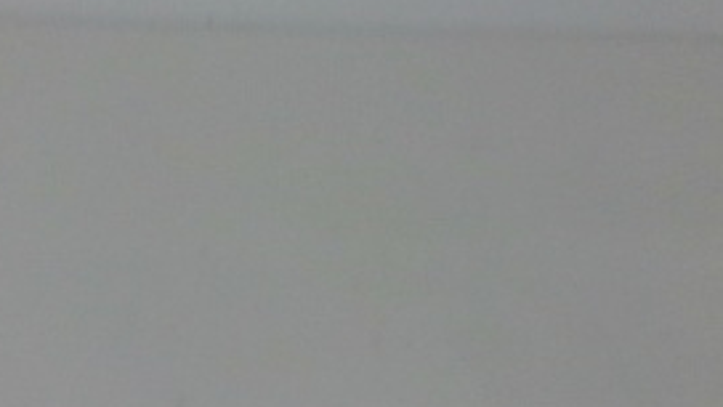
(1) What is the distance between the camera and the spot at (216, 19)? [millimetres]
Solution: The distance from the camera to the spot at (216, 19) is 635 mm.
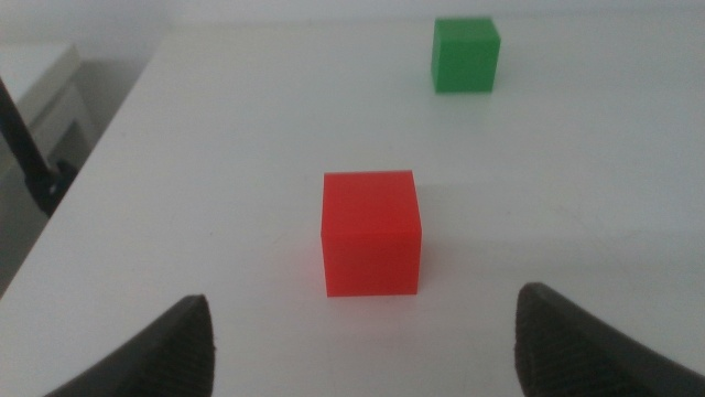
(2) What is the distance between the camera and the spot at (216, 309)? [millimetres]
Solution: The distance from the camera to the spot at (216, 309) is 278 mm.
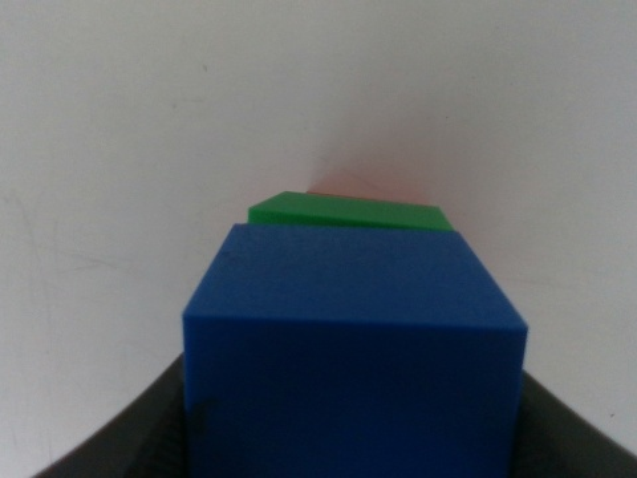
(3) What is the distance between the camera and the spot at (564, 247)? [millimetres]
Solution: The distance from the camera to the spot at (564, 247) is 235 mm.
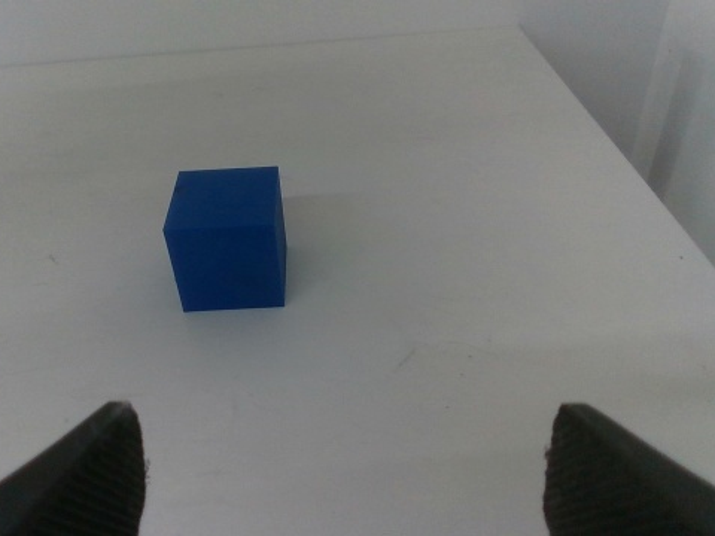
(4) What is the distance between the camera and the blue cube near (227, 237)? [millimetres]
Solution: The distance from the camera to the blue cube near (227, 237) is 300 mm.
